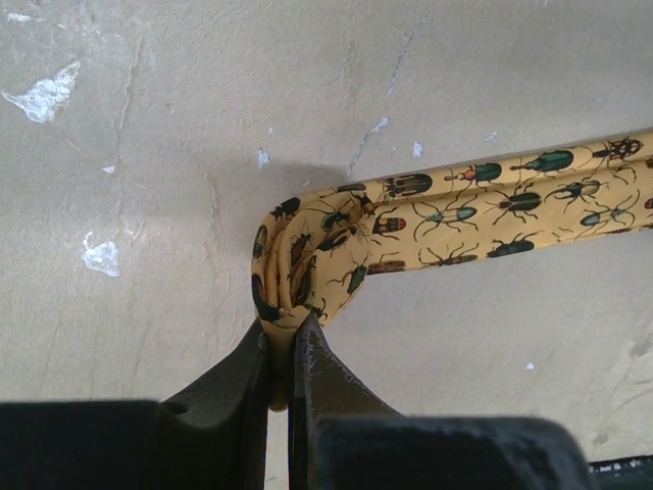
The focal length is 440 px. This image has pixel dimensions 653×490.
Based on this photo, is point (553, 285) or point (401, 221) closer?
point (401, 221)

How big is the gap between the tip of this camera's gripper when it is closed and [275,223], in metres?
0.041

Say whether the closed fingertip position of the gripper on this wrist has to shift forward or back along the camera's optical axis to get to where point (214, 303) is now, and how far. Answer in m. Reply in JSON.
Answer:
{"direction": "forward", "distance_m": 0.067}

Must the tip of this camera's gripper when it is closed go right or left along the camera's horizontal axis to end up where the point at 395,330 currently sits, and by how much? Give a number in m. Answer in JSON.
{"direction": "right", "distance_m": 0.050}

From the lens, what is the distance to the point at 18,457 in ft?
0.100

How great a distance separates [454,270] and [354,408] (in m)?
0.212

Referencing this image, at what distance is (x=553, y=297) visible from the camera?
0.258m

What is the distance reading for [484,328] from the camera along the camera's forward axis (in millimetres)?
256

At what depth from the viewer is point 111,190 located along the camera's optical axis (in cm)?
18.3

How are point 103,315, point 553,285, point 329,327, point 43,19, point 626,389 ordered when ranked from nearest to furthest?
point 43,19
point 103,315
point 329,327
point 553,285
point 626,389

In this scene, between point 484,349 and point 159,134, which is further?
point 484,349

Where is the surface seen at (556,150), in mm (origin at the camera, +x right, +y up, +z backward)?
(112, 46, -217)

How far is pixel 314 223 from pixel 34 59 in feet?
0.397

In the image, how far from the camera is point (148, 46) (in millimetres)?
165

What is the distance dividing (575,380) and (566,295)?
72mm

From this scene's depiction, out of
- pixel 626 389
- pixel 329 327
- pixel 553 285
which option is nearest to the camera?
pixel 329 327

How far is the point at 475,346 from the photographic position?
26.1 cm

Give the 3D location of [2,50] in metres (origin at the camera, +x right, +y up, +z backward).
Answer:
(-0.119, 0.071, -0.156)

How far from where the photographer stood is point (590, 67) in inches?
8.08

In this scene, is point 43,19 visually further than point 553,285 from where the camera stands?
No

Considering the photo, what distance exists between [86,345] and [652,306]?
0.329 meters

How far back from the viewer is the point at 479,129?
20.6 cm

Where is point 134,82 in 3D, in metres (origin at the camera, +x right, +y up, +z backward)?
(-0.075, 0.064, -0.169)

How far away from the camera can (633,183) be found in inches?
8.73

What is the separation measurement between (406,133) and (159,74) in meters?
0.107

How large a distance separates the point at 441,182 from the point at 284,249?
94 mm

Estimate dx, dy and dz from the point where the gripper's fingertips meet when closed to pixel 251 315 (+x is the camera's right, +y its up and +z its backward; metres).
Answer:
(-0.026, -0.010, -0.074)
